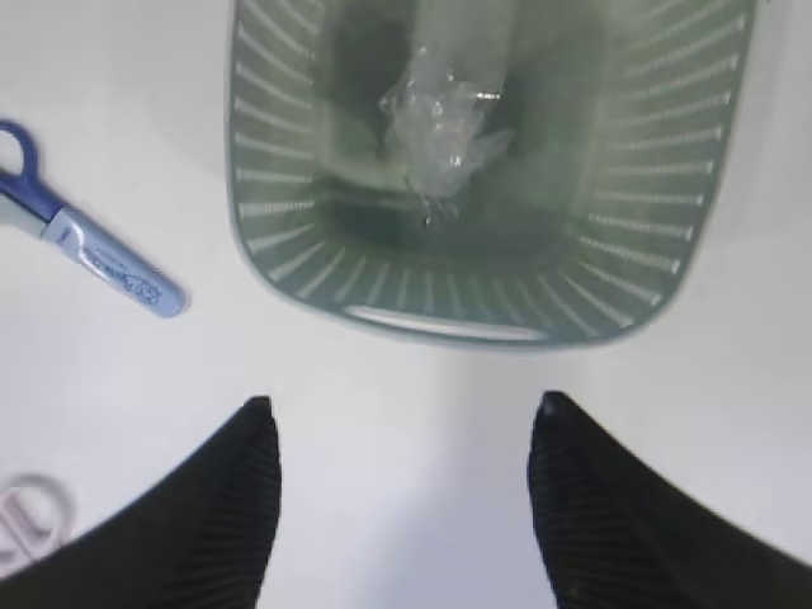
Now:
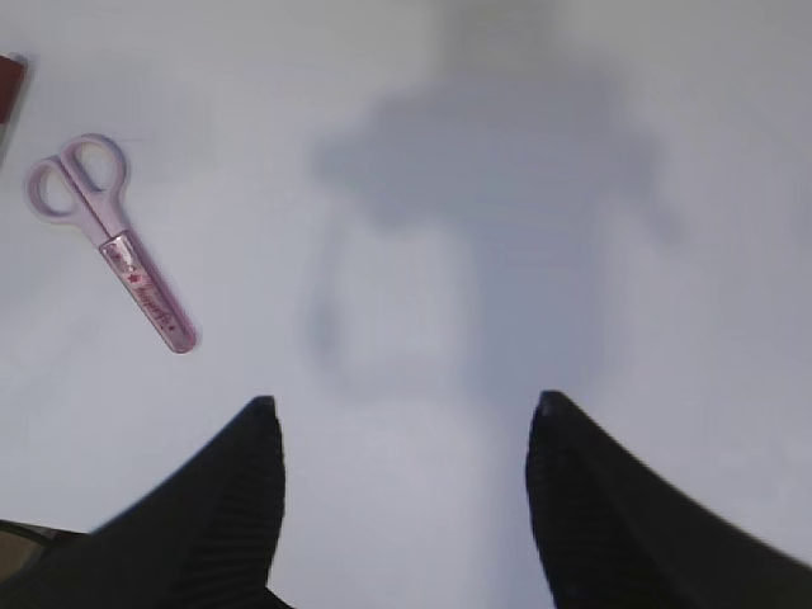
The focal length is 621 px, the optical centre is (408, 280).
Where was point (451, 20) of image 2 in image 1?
[422, 377]
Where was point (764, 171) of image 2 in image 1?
hidden
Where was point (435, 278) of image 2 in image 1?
out of view
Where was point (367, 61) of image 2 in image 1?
[332, 414]
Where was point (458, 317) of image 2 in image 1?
out of view
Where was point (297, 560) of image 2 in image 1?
out of view
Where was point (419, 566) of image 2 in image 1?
out of view
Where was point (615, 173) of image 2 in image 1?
hidden
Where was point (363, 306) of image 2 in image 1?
out of view
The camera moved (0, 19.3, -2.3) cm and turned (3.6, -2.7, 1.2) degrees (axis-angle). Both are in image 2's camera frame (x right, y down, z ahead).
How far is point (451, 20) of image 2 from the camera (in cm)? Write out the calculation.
In image 1: (422, 377)
Lens distortion: small
With the camera's turn undone = (422, 377) rotated by (-3.6, 2.7, -1.2) degrees = (454, 417)
Shift in y = 417 - 20 = 397 px
Pixels from centre = 417 - 280 = 137 px
Depth = (focal length * move down - pixels from centre * move ahead) / shift = (621 * 19.3 - 137 * (-2.3)) / 397 = (11985.3 - (-315.1)) / 397 = 12300.4 / 397 = 31.0 cm
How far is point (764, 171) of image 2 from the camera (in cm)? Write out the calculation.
In image 1: hidden, so can't triangulate
Depth by eye ≈ 30.6 cm
